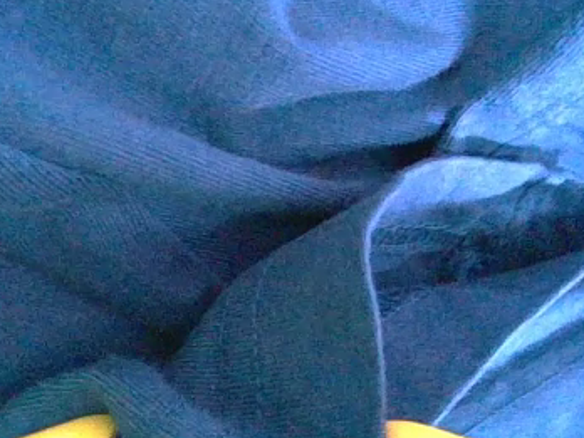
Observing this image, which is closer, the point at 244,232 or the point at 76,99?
the point at 76,99

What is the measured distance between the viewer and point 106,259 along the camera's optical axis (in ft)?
0.334

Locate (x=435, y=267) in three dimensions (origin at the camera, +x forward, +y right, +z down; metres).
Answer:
(0.132, 0.028, 0.009)

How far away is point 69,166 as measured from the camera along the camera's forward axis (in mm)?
93

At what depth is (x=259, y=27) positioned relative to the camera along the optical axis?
0.326ft

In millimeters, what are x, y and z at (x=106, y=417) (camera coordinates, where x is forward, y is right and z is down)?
(88, -25, 27)

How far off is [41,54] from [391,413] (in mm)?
76

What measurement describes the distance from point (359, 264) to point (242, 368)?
22 millimetres

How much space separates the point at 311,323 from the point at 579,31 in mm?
77

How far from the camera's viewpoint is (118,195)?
9.9 cm

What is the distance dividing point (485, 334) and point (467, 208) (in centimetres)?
2.5

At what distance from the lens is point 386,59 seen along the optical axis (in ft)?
0.379

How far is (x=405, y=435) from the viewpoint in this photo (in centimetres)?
8.5

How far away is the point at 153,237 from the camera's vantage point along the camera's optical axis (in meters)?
0.105

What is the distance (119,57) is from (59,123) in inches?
0.54

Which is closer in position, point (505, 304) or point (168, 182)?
point (168, 182)

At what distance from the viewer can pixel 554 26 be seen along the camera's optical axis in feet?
0.413

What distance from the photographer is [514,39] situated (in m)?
0.129

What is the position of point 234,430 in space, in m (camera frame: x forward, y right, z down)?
(0.085, -0.008, 0.027)

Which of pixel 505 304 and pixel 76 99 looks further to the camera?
pixel 505 304

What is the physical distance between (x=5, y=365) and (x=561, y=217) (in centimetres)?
10.7
